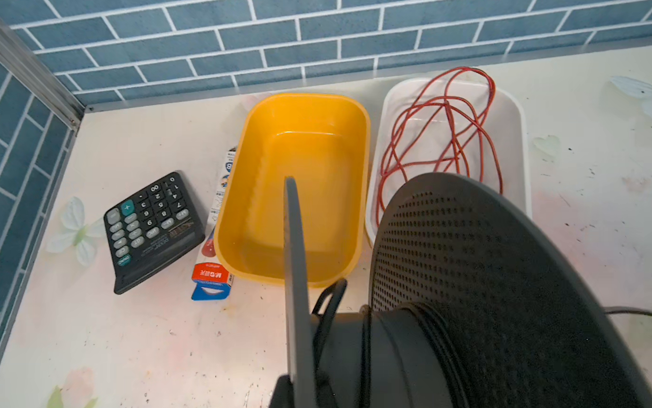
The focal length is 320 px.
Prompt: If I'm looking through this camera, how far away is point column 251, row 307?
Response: 376 mm

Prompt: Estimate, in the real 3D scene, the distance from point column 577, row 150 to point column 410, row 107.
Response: 229 mm

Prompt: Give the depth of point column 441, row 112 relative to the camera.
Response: 456 mm

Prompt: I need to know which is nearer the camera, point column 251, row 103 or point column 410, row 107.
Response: point column 410, row 107

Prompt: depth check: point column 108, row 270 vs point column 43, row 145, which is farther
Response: point column 43, row 145

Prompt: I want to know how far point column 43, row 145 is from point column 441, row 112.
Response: 647 mm

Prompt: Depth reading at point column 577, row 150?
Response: 451 mm

